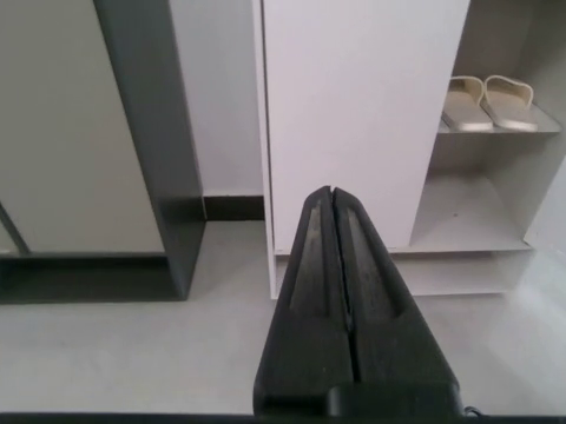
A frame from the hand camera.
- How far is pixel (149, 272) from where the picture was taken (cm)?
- 75.3 centimeters
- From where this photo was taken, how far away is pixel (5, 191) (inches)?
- 22.7 inches
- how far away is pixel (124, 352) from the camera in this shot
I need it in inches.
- 26.1 inches
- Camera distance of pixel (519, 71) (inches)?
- 27.3 inches
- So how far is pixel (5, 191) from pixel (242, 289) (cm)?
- 42.1 centimeters
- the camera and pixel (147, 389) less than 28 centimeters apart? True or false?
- False
